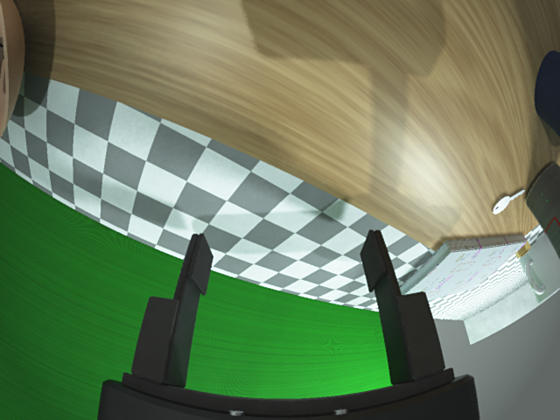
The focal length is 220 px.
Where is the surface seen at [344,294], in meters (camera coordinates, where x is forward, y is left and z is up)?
(0.213, -0.066, -0.087)

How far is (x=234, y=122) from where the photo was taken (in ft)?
0.27

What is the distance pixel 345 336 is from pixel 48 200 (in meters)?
0.77

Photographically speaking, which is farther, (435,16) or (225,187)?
(225,187)

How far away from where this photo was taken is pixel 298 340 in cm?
44.6

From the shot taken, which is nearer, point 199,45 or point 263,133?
point 199,45

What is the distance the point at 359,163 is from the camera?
9.6 cm

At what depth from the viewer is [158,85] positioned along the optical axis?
6.6 cm

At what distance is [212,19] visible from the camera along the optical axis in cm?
5.1

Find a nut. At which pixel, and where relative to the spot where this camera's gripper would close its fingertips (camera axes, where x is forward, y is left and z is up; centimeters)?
[522, 249], offset (6.3, -34.8, -3.9)

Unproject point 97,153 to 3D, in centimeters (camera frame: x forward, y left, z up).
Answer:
(8.4, 9.2, 2.8)

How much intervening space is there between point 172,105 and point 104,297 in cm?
34.7

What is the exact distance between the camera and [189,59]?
0.199 ft

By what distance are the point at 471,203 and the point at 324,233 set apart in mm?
112

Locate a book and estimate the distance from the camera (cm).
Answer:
[462,265], 16.7 cm

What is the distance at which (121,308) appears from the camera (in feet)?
0.87

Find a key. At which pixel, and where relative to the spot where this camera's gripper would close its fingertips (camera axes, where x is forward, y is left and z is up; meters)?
(504, 200), offset (-0.004, -0.175, 0.026)

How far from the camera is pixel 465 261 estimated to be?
0.16m

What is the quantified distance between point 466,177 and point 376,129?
0.08 metres

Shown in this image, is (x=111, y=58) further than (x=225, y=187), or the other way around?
(x=225, y=187)
